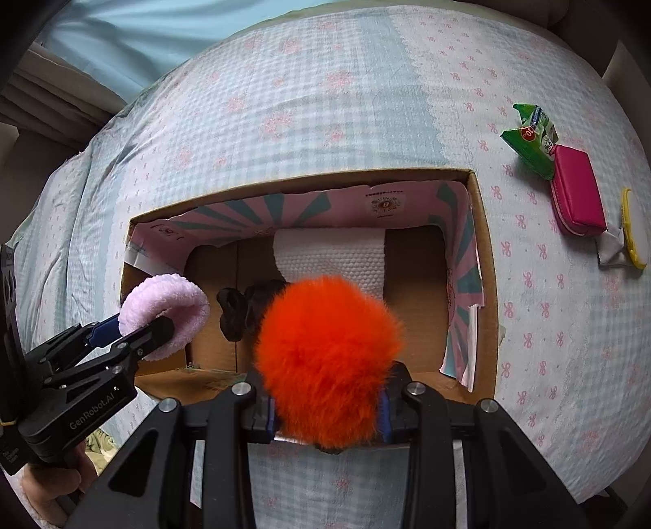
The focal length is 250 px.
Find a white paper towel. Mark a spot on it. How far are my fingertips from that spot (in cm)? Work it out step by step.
Where the fingertips would meet: pixel (328, 344), depth: about 12.9 cm
White paper towel: pixel (330, 256), depth: about 20.4 cm
Forward = object depth - fingertip depth = 20.4 - 12.9 = 7.5 cm
Right of the fingertips: about 0.2 cm
Down from the fingertips: about -5.2 cm
Distance = sqrt(forward^2 + right^2 + down^2) = sqrt(7.5^2 + 0.2^2 + (-5.2)^2) = 9.1 cm
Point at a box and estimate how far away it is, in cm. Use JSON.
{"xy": [484, 261], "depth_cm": 12.1}
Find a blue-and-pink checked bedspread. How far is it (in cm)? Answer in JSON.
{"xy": [326, 122], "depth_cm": 25.8}
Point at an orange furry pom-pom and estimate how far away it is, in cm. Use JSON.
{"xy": [328, 362], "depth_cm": 7.6}
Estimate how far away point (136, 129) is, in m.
0.39
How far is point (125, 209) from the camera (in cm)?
35.5
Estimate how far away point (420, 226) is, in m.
0.22
